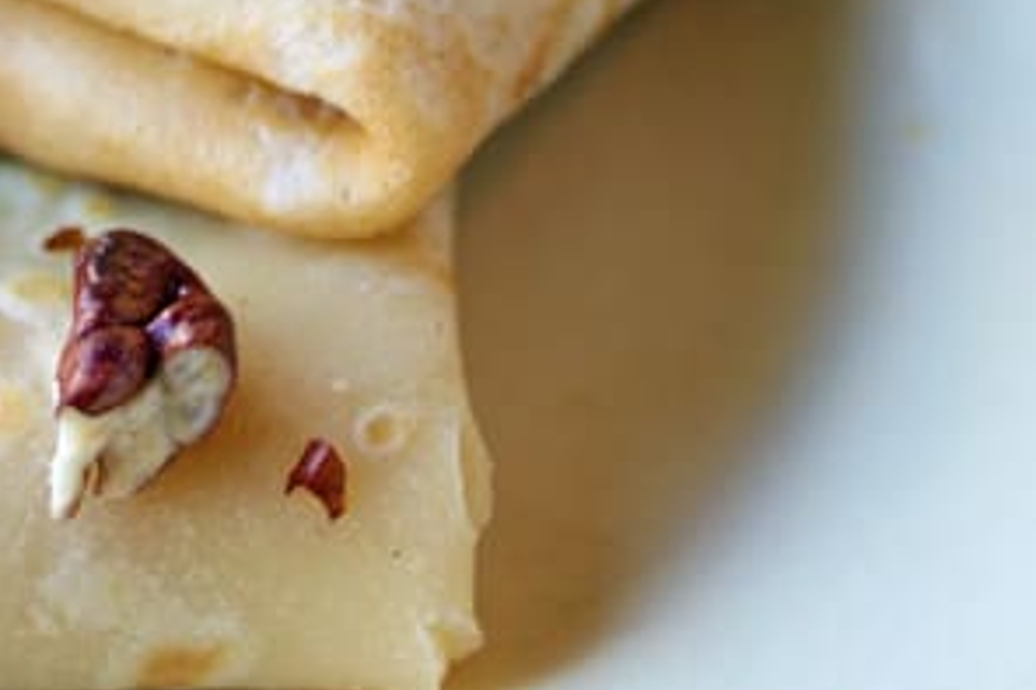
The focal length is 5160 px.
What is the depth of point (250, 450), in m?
0.30
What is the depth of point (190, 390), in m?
0.30
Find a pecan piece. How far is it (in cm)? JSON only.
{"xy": [134, 369], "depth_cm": 29.6}
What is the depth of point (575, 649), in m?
0.30
